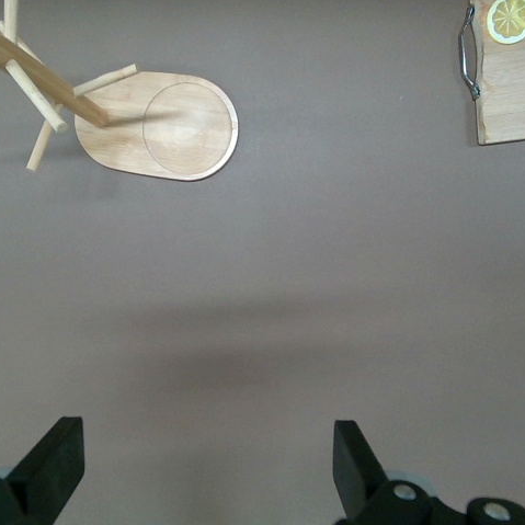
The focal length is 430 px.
gripper cam: up or down to line up with the thin peg at pixel (15,70)? Tell me briefly. -> Shift up, then it points at the thin peg at pixel (15,70).
How far does the thin peg at pixel (15,70) lie from the point of view of this shot? Give it in centimeters. Tell me briefly. -> It's roughly 32.3 centimetres from the lens.
Relative to where the hand is now, is the thin peg at pixel (15,70) left or right? Tell me briefly. -> Left, judging by the image.
